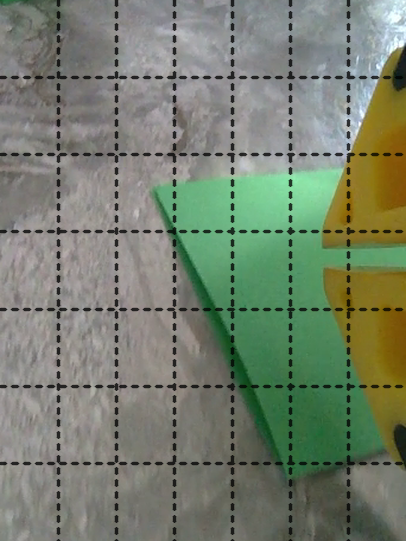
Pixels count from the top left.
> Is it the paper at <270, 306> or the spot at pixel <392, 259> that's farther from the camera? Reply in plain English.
The spot at pixel <392, 259> is more distant.
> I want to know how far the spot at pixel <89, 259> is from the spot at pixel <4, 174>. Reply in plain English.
4.6 cm
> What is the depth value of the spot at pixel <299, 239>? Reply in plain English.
Maybe 14.7 cm.
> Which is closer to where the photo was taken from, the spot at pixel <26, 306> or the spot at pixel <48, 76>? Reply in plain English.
Pretty sure it's the spot at pixel <26, 306>.
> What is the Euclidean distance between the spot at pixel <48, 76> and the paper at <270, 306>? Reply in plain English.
~14.1 cm
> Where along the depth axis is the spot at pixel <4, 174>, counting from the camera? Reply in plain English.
It's 14.5 cm away.
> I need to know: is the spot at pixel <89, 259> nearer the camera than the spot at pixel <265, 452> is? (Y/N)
N
